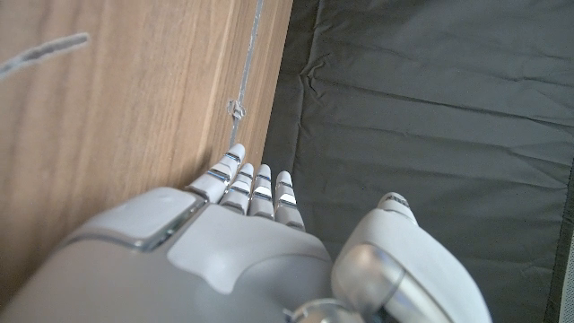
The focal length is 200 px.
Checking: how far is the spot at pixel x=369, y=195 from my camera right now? 52.1 cm.
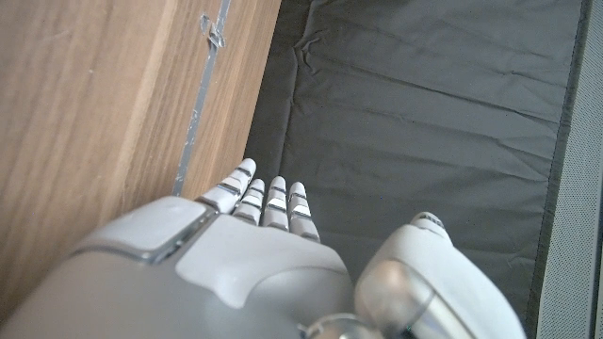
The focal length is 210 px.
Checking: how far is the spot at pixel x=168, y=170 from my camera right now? 19.8 cm.
